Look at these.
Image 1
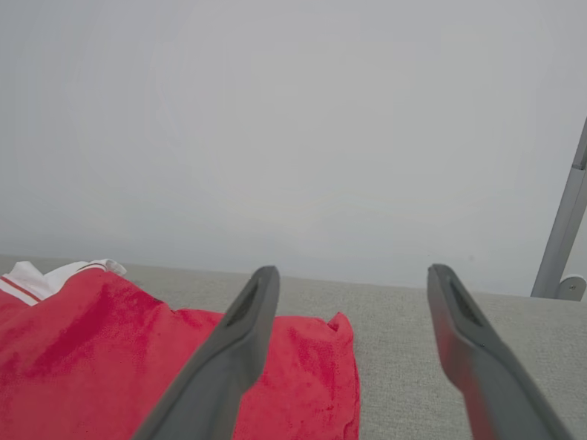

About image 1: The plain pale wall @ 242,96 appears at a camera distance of 517 mm.
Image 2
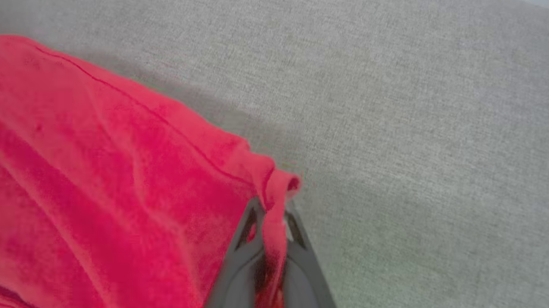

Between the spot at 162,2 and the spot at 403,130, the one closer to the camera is the spot at 403,130.
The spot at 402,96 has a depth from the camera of 205 mm.
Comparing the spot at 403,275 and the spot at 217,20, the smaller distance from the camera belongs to the spot at 403,275.
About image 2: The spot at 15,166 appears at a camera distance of 168 mm.
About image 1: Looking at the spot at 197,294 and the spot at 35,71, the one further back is the spot at 35,71.
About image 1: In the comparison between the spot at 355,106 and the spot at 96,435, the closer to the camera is the spot at 96,435.
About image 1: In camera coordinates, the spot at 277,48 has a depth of 476 mm.
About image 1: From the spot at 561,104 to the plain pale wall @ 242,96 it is 423 mm.
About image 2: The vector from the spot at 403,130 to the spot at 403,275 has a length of 90 mm.
